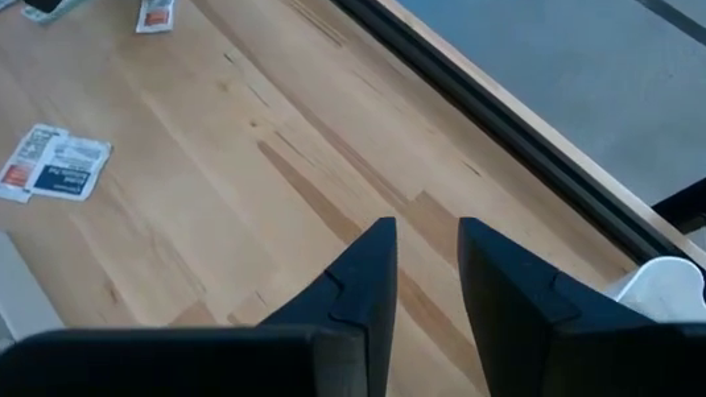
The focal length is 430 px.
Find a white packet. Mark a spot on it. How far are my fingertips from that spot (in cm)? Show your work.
Where the fingertips would meet: at (433, 231), depth: about 10.9 cm
White packet: at (9, 190), depth: about 31.7 cm
Forward = object depth - fingertip depth = 31.7 - 10.9 = 20.8 cm
Right of the fingertips: about -29.9 cm
Down from the fingertips: about 0.5 cm
Distance = sqrt(forward^2 + right^2 + down^2) = sqrt(20.8^2 + (-29.9)^2 + 0.5^2) = 36.4 cm
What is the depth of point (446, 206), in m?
0.319
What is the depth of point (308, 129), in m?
0.345
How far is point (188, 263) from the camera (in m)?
0.299
